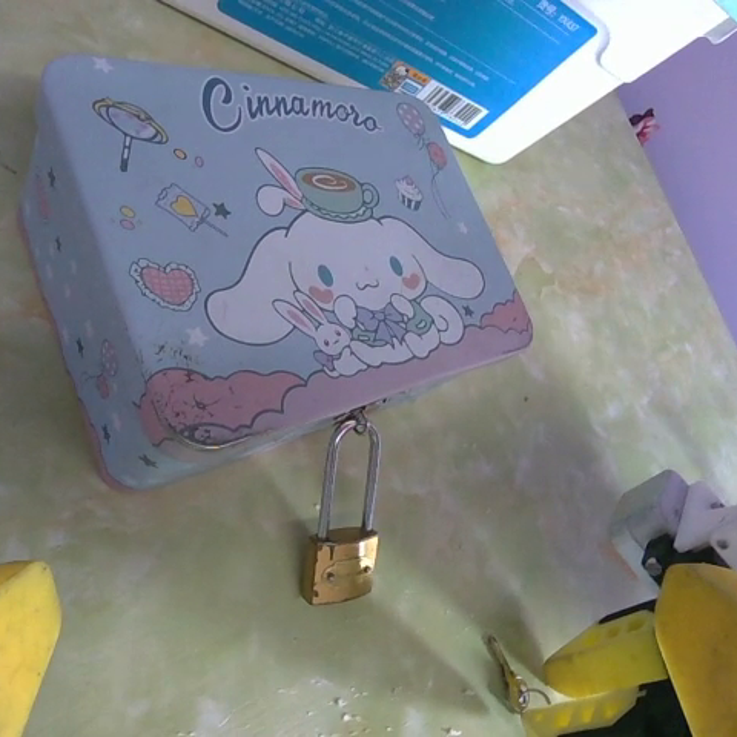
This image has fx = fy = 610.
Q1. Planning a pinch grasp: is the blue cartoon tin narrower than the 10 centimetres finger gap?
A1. nope

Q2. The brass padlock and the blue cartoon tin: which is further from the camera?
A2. the brass padlock

